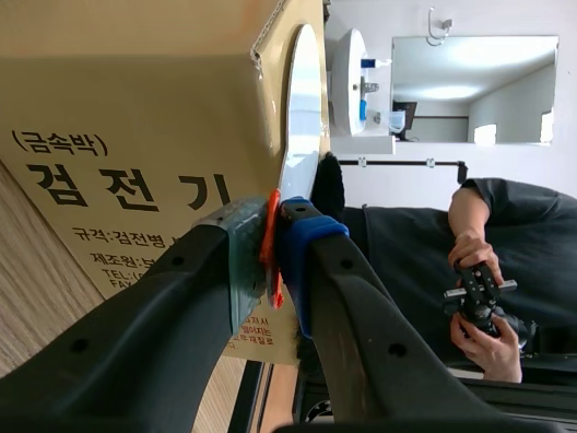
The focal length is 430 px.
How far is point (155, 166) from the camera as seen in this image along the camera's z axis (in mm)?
137

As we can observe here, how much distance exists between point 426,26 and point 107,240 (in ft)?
7.852

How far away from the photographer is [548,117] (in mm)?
2094

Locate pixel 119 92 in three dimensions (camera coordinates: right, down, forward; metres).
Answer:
(-0.046, -0.034, 0.118)

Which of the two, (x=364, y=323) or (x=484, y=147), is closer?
(x=364, y=323)

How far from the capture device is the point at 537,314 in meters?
0.880

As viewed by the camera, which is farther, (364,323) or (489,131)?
(489,131)

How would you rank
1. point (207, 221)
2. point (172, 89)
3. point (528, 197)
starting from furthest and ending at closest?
point (528, 197)
point (172, 89)
point (207, 221)

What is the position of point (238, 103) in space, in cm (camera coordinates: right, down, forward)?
(-1.3, -3.0, 11.2)

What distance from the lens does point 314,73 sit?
0.516ft

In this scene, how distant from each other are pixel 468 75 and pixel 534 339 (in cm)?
190.0

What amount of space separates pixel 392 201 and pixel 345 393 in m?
2.313

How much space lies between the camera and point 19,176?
6.13 inches

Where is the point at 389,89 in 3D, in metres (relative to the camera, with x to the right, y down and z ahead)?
(0.548, -0.690, 2.263)

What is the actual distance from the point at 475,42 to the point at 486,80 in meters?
0.318

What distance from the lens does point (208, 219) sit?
9.4 cm

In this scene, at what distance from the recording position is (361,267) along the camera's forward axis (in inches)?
3.13

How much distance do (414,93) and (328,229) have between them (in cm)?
270.7

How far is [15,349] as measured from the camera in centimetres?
16.8

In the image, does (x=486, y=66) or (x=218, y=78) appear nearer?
(x=218, y=78)

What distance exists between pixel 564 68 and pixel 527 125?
327 millimetres

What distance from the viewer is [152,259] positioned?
17.8 centimetres

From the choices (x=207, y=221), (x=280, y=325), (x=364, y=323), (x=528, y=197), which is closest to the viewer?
(x=364, y=323)
